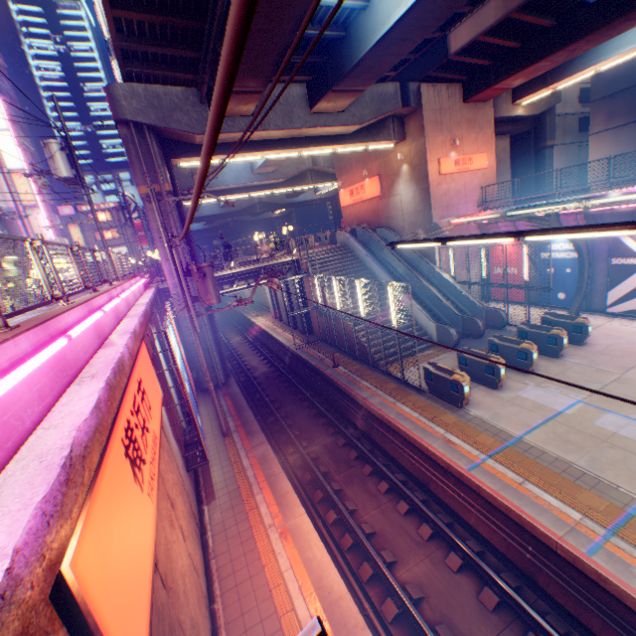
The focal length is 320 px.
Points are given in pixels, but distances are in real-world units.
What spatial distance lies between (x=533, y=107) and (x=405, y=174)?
475 inches

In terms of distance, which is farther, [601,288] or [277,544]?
[601,288]

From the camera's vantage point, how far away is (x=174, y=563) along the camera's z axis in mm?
5176

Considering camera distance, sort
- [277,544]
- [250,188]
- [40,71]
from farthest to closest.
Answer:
1. [40,71]
2. [250,188]
3. [277,544]

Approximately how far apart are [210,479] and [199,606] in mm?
5444

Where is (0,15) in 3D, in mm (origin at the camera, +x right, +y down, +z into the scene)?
(-64087, -61078, 64188)

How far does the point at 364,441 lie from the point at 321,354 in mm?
7833

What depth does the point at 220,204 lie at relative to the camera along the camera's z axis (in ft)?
160

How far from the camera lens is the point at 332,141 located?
19.9 m

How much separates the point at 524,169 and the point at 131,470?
3522 centimetres

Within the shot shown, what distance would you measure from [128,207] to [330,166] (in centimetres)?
2029

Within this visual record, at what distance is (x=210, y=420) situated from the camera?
49.2 feet

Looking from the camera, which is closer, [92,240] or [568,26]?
[568,26]

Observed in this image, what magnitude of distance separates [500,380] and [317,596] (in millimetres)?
10250

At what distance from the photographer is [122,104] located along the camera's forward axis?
1416cm

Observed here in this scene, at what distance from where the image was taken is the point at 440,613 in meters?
7.23

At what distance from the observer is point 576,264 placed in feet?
60.5

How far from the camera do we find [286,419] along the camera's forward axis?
1584cm

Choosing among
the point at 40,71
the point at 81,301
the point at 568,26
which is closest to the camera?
the point at 81,301

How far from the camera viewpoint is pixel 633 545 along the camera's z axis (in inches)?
265

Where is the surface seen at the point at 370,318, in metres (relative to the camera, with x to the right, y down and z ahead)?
(3.15, 0.03, 19.20)

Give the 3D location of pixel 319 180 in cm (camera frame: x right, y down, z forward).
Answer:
(16, -1493, 3450)
